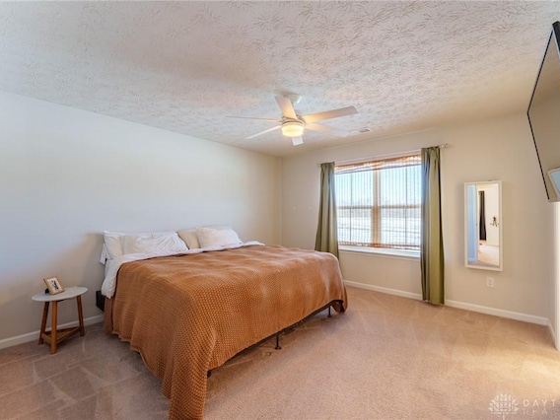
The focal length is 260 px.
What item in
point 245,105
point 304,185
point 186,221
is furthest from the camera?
point 304,185

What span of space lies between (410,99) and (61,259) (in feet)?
13.6

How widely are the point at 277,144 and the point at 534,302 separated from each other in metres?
4.00

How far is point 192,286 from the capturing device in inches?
74.2

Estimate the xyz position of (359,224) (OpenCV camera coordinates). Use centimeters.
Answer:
(139, 25, 452)

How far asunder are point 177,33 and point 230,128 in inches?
77.1

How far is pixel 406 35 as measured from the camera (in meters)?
1.72

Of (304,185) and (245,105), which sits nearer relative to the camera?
(245,105)

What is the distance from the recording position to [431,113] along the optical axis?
10.2ft

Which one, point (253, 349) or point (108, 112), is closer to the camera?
point (253, 349)

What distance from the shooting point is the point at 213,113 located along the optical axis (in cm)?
311

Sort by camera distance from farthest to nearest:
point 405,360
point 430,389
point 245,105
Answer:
point 245,105 > point 405,360 > point 430,389

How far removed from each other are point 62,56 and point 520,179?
15.4 ft

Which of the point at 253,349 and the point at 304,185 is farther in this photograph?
the point at 304,185

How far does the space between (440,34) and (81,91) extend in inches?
123

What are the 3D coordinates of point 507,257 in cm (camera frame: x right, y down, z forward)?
(276, 58, 312)

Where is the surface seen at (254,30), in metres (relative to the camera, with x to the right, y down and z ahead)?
(-0.16, -1.16, 1.68)

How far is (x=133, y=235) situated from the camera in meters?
3.19

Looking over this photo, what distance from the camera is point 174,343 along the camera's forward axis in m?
1.69

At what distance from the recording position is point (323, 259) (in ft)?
9.93

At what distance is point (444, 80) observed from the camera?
7.59 ft

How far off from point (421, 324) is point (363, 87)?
2629mm

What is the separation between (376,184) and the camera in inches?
169
